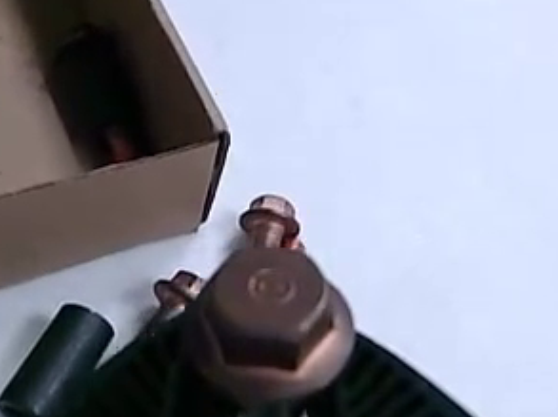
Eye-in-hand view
<question>am i right that the surface at 67,67 is further from camera than the surface at 395,376
Answer yes or no.</question>
<answer>yes</answer>
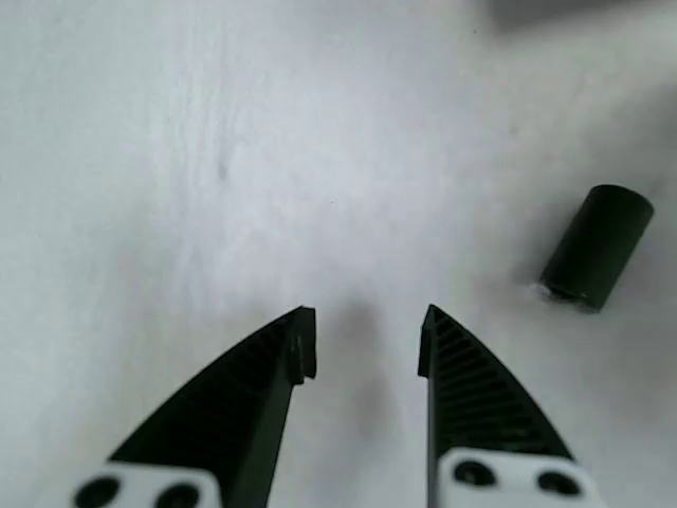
<question>am i right that the surface at 509,441 is further from camera than the lone sleeve seen at 597,247
Answer yes or no.</question>
<answer>no</answer>
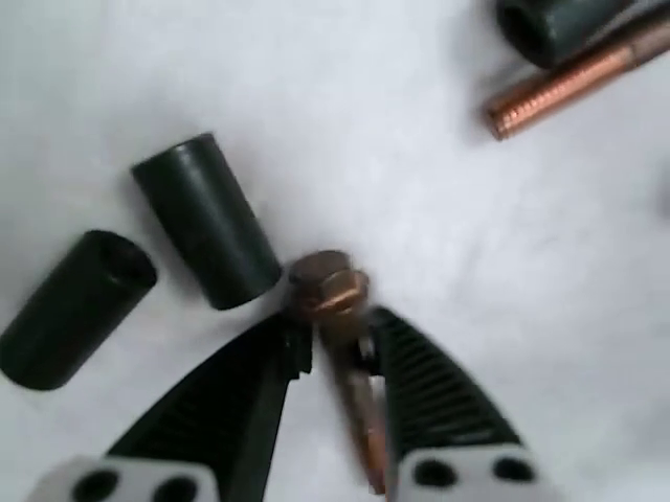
<question>am i right that the surface at 59,261 is further from camera than the surface at 314,369
Answer yes or no.</question>
<answer>no</answer>
